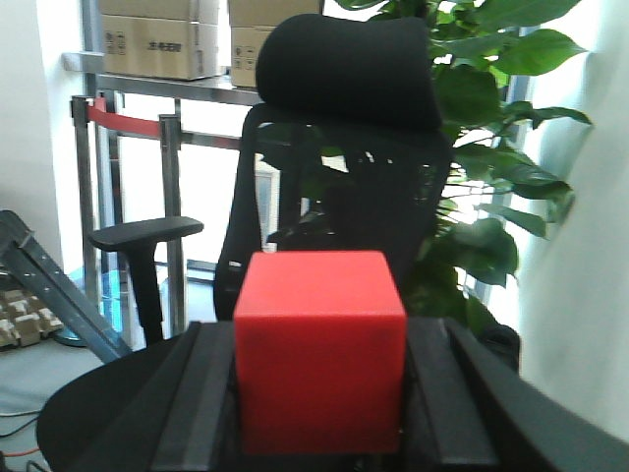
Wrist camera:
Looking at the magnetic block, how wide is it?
Approx. 3.2 centimeters.

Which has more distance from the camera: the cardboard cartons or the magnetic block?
The cardboard cartons.

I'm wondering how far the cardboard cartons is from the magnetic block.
Approx. 143.8 centimeters.

